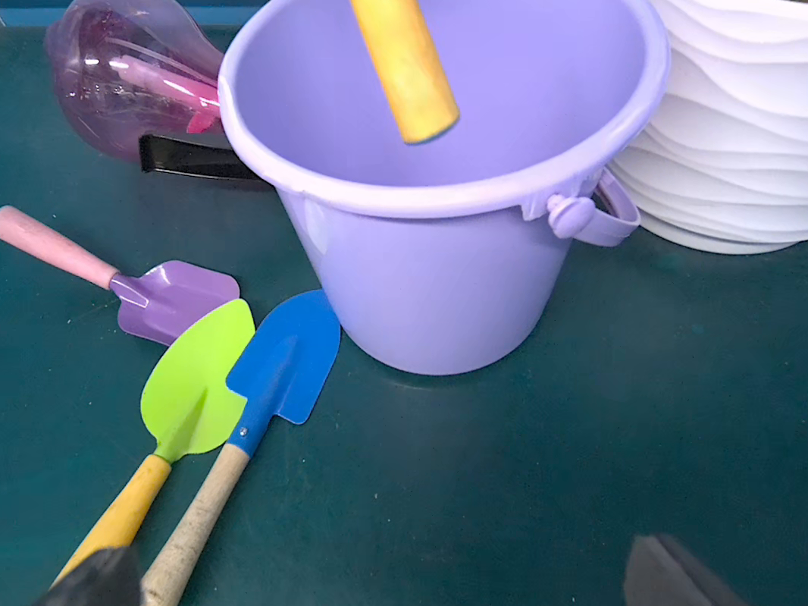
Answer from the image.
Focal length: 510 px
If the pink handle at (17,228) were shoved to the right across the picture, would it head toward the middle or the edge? the middle
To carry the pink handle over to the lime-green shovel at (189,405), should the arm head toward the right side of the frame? yes
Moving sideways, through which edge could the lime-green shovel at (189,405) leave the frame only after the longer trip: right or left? right
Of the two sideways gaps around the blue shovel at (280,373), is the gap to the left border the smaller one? yes
